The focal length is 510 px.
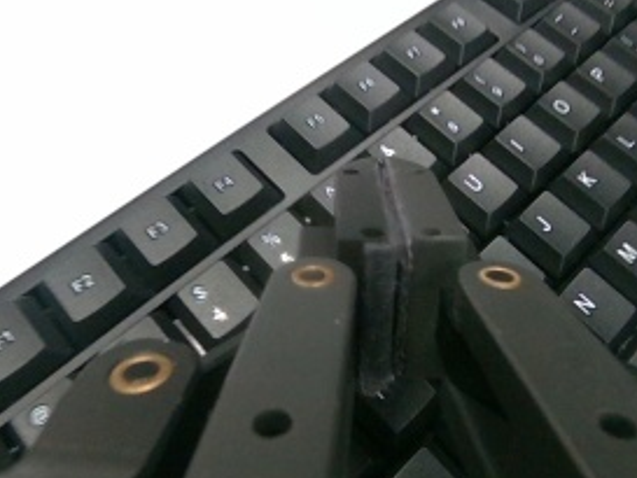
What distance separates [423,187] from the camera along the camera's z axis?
0.096m

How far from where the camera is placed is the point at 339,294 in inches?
2.91

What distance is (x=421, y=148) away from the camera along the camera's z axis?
127mm

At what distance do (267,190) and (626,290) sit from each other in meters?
0.087

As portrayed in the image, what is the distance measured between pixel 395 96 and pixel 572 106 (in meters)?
0.049

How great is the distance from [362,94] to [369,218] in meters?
0.057

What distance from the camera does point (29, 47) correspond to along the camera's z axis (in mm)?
172

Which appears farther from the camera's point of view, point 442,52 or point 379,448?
point 442,52

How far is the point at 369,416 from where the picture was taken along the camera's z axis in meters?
0.098

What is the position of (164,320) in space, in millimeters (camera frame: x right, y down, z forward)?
(-32, 17, 108)

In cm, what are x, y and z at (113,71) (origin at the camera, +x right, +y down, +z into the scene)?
(-6.6, -5.4, 16.8)

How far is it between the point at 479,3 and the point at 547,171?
0.210ft

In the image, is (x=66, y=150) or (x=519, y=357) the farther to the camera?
(x=66, y=150)

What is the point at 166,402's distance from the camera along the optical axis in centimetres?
5.9

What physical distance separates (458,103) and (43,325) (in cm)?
11.2

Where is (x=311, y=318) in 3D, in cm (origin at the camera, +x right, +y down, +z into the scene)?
(-0.1, 1.1, 6.9)

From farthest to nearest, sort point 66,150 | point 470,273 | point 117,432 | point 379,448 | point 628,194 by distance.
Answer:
point 66,150 → point 628,194 → point 379,448 → point 470,273 → point 117,432

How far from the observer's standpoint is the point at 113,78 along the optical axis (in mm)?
167

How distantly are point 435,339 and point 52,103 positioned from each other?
0.139m

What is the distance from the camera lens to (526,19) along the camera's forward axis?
155 mm

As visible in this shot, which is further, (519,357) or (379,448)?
(379,448)

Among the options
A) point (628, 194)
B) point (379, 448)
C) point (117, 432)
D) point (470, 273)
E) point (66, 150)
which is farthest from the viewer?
point (66, 150)

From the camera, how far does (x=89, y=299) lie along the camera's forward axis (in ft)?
0.354
